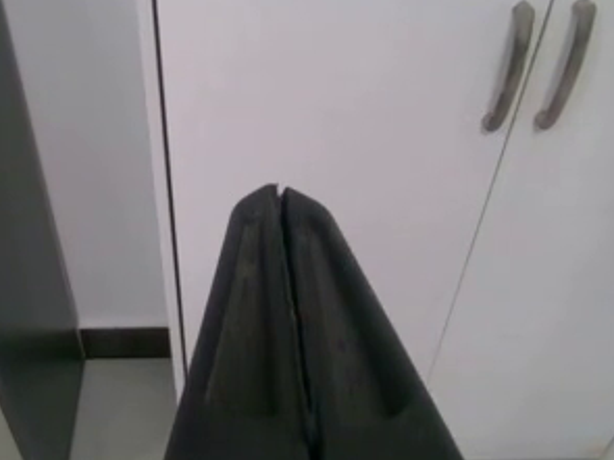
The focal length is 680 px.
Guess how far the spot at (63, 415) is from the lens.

38.2 inches

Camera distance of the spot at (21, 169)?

31.1 inches

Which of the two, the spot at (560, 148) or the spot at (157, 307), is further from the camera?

the spot at (157, 307)

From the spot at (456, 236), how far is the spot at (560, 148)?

4.4 inches

